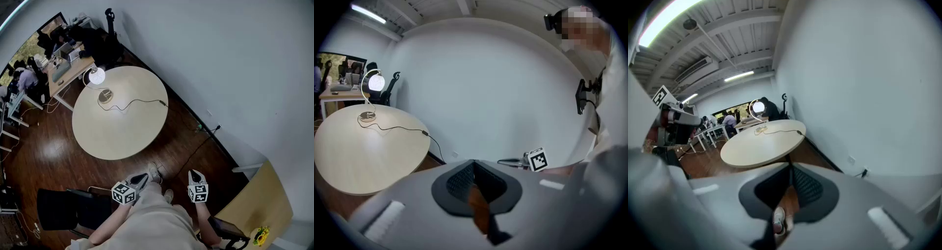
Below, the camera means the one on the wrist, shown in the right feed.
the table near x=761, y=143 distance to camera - 0.68 m
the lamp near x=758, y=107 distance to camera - 0.92 m
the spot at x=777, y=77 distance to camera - 3.02 m
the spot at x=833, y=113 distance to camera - 0.78 m
